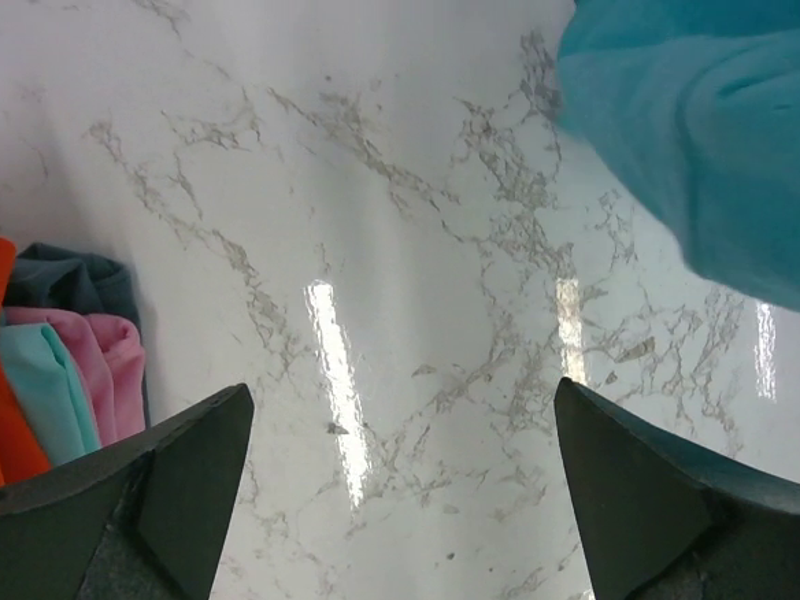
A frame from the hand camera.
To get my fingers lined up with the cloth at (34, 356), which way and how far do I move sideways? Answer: 0.163 meters left.
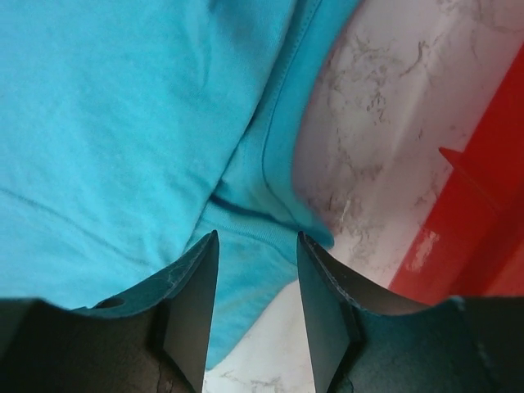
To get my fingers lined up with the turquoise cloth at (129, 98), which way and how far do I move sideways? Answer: 0.058 meters left.
